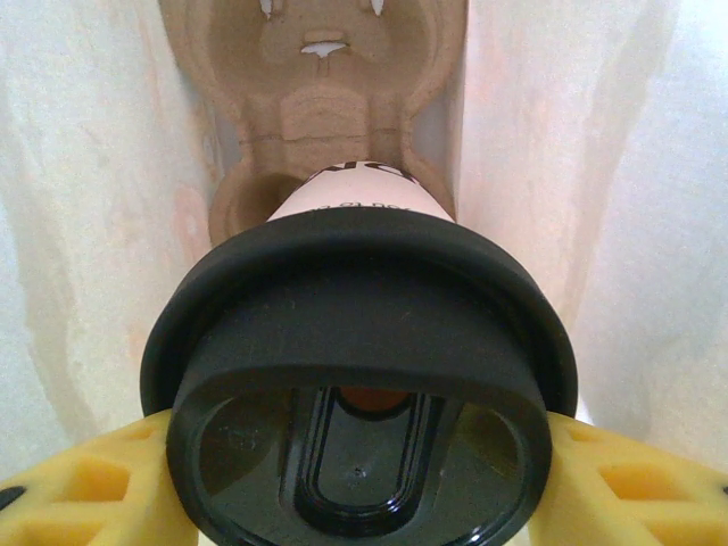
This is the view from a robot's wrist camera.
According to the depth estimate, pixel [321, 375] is 6.0cm from the camera.
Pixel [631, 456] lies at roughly 7.0cm from the camera.
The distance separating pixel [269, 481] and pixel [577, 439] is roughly 5.3cm.
